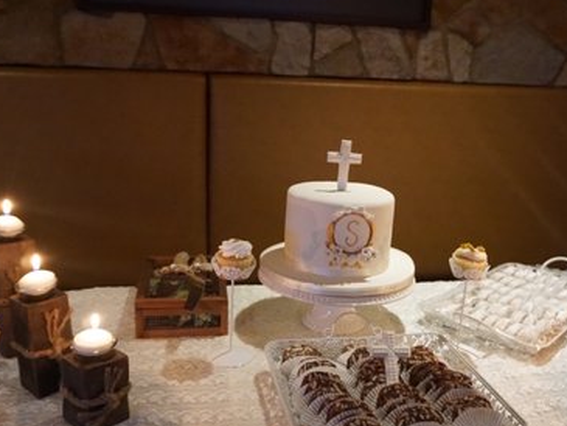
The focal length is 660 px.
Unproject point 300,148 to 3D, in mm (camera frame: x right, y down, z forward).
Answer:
(41, -153, 1570)

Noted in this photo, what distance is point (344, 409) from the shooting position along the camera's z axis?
923 mm

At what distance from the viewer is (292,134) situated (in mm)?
1558

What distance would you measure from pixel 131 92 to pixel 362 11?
1.85ft

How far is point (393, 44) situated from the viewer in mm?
1602

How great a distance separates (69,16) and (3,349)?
715 mm

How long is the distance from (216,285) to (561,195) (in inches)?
38.6

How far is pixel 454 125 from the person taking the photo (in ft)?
5.28

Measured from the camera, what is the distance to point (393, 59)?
1611 mm

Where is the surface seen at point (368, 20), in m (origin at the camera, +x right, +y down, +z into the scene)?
(0.20, -0.46, 1.56)

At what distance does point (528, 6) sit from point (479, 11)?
0.46 feet

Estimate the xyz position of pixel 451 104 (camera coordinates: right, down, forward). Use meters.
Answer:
(0.41, -0.27, 1.60)

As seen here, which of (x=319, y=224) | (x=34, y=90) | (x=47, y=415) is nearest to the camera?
(x=47, y=415)

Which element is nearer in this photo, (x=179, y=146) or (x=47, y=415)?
(x=47, y=415)

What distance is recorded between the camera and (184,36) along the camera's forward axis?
1.52 meters

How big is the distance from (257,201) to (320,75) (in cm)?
34

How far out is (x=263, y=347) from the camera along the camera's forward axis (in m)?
1.23

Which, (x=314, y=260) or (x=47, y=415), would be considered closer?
(x=47, y=415)

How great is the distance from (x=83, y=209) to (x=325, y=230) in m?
0.64

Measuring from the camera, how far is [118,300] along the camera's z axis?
57.6 inches

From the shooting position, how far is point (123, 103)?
1494 millimetres

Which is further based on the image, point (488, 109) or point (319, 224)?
point (488, 109)

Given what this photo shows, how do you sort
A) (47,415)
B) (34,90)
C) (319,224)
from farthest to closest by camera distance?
1. (34,90)
2. (319,224)
3. (47,415)
